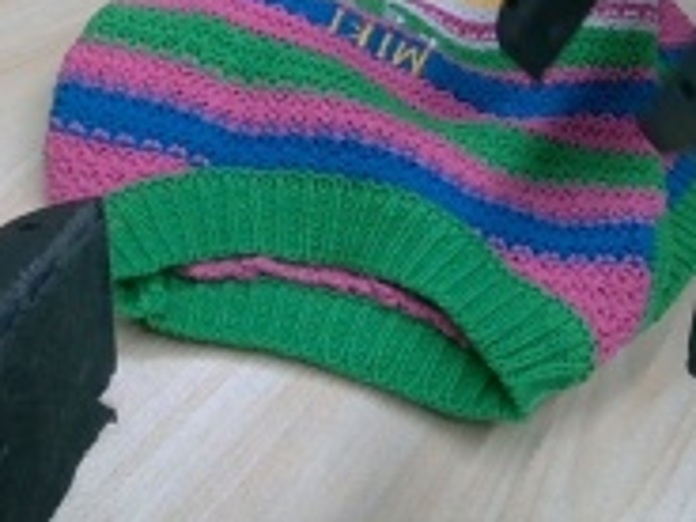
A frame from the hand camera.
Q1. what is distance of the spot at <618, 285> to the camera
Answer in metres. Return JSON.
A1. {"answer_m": 0.20}

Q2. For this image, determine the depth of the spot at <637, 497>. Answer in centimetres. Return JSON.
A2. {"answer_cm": 19}

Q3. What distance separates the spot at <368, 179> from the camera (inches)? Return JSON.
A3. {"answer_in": 8}

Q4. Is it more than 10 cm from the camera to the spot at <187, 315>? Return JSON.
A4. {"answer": true}

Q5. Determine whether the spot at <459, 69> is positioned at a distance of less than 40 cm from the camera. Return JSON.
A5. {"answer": true}

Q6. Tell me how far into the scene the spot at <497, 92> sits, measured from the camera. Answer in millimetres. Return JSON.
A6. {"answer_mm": 239}

